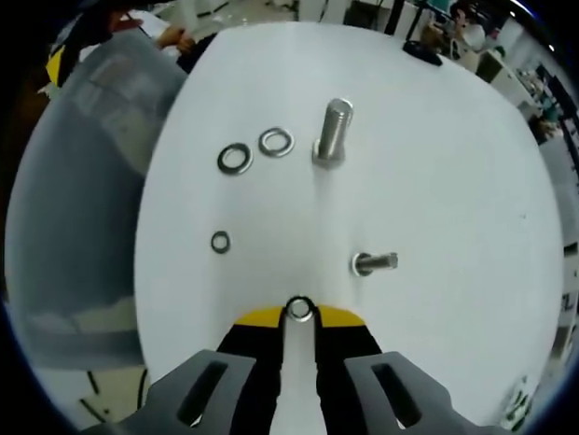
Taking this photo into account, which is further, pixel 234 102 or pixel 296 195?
pixel 234 102

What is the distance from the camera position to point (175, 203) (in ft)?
0.564

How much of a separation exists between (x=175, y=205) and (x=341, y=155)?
0.541 feet

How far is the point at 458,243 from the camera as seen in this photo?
15.5cm

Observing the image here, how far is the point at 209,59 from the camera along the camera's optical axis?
0.244 meters

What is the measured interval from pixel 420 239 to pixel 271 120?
0.637 feet

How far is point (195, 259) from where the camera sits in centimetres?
15.8

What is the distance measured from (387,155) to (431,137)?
0.290ft

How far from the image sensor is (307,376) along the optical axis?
0.129m

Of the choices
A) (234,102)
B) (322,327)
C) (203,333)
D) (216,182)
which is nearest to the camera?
(322,327)

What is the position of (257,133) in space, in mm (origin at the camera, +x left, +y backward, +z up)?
(33, -189, 86)

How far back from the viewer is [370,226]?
0.163m

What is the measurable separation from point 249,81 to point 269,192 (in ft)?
0.558

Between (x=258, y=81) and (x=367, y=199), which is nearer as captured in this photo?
(x=367, y=199)

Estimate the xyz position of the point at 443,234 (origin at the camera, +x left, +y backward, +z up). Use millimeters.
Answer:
(-159, -158, -17)

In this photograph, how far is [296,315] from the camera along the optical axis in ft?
0.393

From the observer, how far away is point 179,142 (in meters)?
0.192
